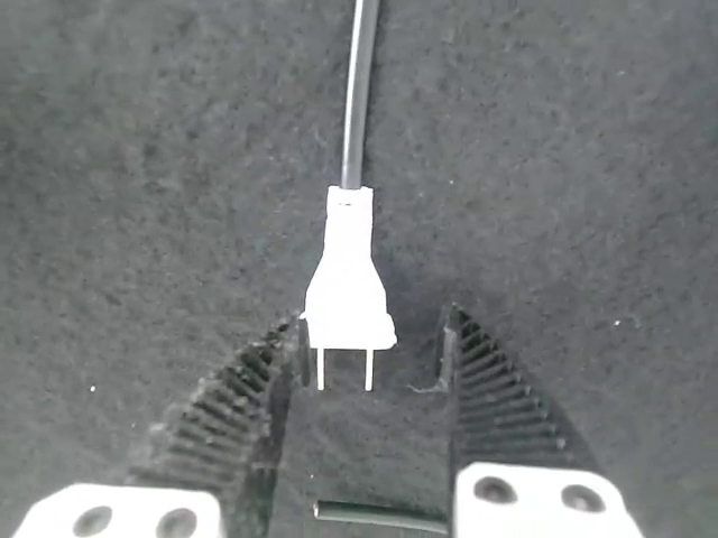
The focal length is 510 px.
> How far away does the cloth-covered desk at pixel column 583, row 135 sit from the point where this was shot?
Approximately 11.6 centimeters.
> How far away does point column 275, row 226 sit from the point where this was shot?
Approximately 12.5 centimeters.
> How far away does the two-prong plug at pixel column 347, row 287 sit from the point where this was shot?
Approximately 12.2 centimeters.
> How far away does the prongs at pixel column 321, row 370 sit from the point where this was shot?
Approximately 13.8 centimeters.
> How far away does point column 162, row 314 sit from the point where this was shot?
Approximately 13.6 centimeters.
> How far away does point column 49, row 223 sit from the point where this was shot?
Approximately 12.6 centimeters.
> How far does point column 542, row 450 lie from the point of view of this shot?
Its depth is about 8.5 centimeters.
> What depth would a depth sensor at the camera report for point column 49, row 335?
Roughly 14.0 centimeters.
